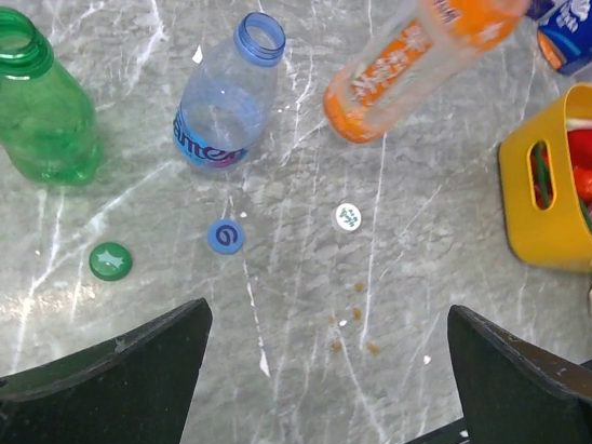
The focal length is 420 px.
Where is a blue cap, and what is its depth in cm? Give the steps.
Location: (224, 237)
Endpoints: (207, 236), (243, 236)
Size in pixels = 243 - 207 = 36 px
Real size ~ 3.1 cm
Depth = focal length * real size / size in pixels = 420 * 3.1 / 36 = 36.2 cm
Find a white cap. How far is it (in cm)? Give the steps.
Location: (347, 220)
Endpoints: (346, 203), (346, 232)
Size in pixels = 232 - 203 = 29 px
Real size ~ 3.1 cm
Depth = focal length * real size / size in pixels = 420 * 3.1 / 29 = 44.9 cm
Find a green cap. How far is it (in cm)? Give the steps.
Location: (109, 259)
Endpoints: (111, 242), (111, 280)
Size in pixels = 280 - 242 = 38 px
Real size ~ 3.0 cm
Depth = focal length * real size / size in pixels = 420 * 3.0 / 38 = 33.2 cm
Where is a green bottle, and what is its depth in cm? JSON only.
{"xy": [49, 135], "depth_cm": 25.7}
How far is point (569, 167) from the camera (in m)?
0.44
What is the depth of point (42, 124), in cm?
24.8
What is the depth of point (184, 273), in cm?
36.6
